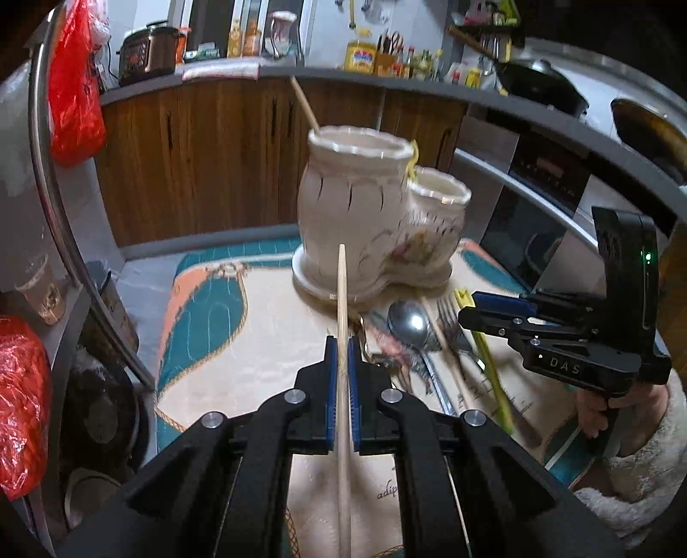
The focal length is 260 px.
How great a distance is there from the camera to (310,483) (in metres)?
0.134

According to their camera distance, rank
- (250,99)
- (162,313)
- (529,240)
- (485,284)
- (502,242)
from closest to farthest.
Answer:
(485,284) < (529,240) < (502,242) < (250,99) < (162,313)

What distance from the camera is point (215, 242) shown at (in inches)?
43.44

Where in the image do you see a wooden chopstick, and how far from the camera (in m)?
(342,309), 0.138 m

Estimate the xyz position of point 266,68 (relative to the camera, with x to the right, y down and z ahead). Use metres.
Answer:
(-0.257, -0.740, 0.667)

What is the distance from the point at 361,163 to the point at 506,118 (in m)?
0.558

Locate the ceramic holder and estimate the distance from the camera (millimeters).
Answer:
(365, 223), 192 millimeters

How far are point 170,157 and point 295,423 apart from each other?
1077 millimetres

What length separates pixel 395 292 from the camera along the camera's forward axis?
0.282 m

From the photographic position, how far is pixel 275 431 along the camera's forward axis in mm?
61

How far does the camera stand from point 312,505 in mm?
122

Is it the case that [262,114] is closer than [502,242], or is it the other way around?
[502,242]

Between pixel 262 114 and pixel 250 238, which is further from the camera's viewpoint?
pixel 250 238

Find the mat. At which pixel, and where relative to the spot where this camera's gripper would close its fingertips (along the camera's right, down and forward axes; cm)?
[206, 313], offset (-12.4, -0.5, 9.2)

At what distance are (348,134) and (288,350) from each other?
0.196 meters

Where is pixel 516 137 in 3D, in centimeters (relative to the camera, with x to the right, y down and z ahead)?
(39.2, -32.2, 42.9)

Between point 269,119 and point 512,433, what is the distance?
42.20 inches

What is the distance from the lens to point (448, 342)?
0.238 m

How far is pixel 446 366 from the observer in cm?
21.8

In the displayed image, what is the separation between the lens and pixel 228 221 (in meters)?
1.056
